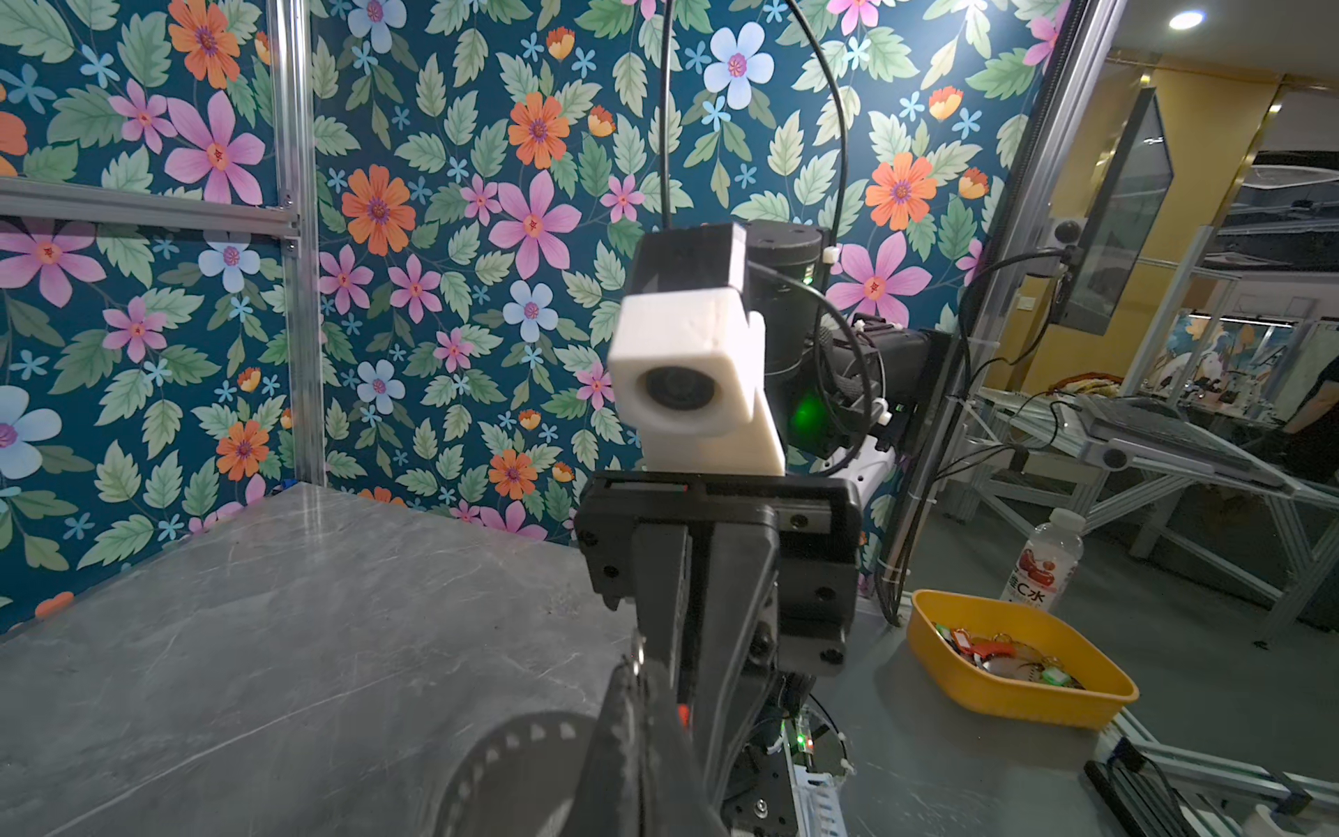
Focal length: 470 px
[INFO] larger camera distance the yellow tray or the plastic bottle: the plastic bottle
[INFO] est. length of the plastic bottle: 15.3 cm
